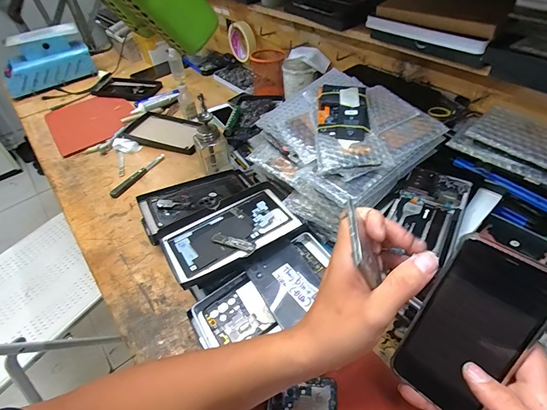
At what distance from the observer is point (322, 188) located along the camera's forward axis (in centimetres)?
38.9

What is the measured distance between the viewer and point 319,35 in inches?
26.12

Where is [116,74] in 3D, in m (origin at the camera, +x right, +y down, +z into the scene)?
(-0.478, -0.400, 0.989)

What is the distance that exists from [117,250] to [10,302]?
1.635 ft

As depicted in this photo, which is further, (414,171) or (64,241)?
(64,241)

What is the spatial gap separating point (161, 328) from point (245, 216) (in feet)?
0.598

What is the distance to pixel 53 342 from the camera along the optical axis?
67.1 centimetres

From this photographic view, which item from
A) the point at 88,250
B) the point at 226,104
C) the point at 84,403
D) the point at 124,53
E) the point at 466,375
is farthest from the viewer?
the point at 124,53

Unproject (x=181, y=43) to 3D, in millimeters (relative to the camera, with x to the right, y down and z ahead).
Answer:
(-110, -195, 391)

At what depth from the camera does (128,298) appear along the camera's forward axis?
441 mm

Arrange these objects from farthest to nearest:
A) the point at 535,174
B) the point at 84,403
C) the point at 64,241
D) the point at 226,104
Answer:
the point at 64,241 → the point at 226,104 → the point at 535,174 → the point at 84,403

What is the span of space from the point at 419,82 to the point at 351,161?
0.256 m

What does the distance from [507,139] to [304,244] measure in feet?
0.910

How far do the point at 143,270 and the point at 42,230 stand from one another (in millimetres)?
639

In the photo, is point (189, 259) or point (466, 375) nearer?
point (466, 375)

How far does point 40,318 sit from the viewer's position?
73.2cm

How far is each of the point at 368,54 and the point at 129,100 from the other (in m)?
0.607

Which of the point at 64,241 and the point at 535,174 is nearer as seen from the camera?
the point at 535,174

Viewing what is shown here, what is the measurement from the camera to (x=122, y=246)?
506mm

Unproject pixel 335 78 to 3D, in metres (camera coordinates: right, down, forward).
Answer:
(0.094, -0.193, 0.497)

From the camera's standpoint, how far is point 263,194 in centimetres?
49.5

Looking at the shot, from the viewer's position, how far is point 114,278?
18.28 inches

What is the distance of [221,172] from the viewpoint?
0.591 m
